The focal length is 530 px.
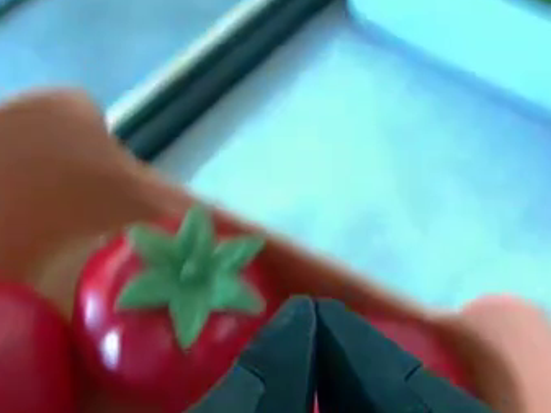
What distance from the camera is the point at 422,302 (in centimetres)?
22.5

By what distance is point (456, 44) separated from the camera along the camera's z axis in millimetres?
283

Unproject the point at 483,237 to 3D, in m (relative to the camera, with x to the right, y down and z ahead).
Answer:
(0.095, 0.014, 0.241)

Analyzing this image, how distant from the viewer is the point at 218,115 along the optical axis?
277 millimetres

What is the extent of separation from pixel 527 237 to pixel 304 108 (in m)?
0.125

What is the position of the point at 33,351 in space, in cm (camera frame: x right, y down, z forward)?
(-7.3, 4.4, 15.6)

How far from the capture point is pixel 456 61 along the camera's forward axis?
291mm

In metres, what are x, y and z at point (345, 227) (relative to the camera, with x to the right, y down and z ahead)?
(0.032, 0.010, 0.243)

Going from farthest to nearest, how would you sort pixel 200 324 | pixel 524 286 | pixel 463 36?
pixel 463 36, pixel 524 286, pixel 200 324

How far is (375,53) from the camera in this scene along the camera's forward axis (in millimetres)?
303

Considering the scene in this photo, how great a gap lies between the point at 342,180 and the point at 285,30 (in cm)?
10.5

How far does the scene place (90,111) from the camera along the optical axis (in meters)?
0.186

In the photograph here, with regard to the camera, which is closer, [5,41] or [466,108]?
[466,108]

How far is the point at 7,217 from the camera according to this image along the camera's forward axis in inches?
7.67

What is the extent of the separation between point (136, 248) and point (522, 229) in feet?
0.583

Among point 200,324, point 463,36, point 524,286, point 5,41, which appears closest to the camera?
point 200,324

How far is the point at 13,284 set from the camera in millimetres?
167

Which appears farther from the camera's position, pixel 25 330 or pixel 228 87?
pixel 228 87

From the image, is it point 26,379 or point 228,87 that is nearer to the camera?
point 26,379

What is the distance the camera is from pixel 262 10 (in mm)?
304

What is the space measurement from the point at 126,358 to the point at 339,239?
4.70 inches

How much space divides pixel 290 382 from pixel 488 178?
8.63 inches
